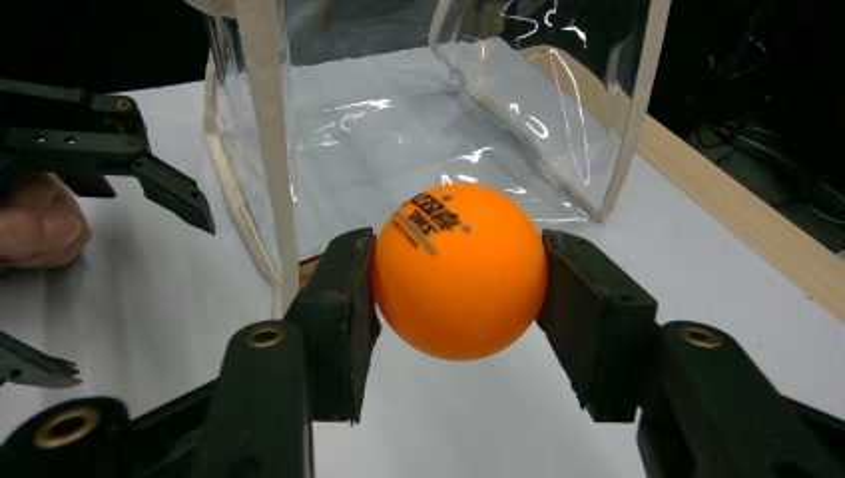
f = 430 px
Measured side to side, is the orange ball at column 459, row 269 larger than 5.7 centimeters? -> No
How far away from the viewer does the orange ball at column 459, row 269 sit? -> 6.9 centimeters
